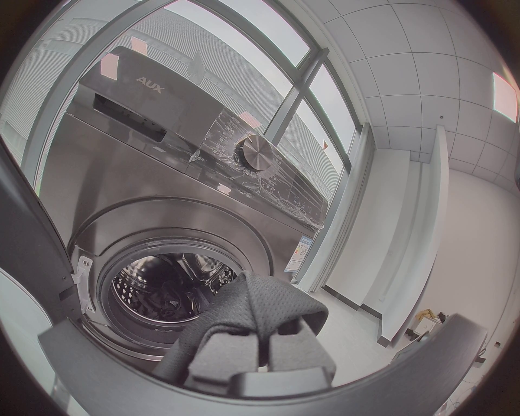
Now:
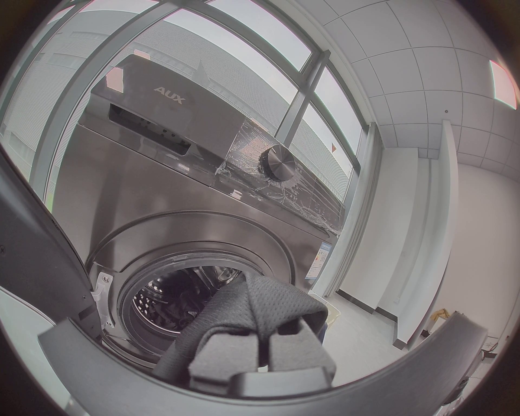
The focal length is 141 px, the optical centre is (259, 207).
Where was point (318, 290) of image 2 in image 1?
[304, 285]
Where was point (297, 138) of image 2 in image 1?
[290, 133]
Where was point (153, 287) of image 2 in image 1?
[137, 277]
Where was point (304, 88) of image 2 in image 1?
[298, 83]
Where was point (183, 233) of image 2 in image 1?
[158, 219]
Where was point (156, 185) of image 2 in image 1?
[132, 171]
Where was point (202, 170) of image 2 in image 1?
[177, 157]
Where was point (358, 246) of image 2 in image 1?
[346, 243]
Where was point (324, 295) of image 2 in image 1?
[310, 290]
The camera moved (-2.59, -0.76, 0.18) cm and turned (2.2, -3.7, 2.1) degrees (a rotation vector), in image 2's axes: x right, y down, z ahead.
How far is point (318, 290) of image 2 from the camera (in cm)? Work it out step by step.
Match in image 1: (304, 285)
Lens distortion: too large to triangulate
Estimated depth ≈ 161.3 cm
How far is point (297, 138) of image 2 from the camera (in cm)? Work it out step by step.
Match in image 1: (290, 133)
Lens distortion: too large to triangulate
Estimated depth ≈ 119.2 cm
